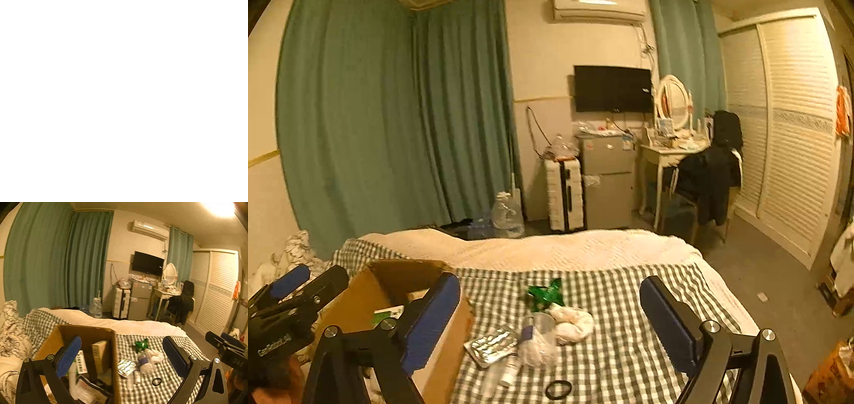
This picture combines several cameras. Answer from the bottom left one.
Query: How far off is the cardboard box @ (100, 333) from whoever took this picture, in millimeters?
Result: 330 millimeters
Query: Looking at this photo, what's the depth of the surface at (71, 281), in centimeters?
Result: 192.8 centimeters
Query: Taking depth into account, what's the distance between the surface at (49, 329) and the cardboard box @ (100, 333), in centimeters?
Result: 30.5 centimeters
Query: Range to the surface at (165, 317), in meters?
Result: 2.220 meters
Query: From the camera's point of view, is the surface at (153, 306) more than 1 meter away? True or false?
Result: True
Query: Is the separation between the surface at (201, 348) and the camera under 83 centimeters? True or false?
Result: False
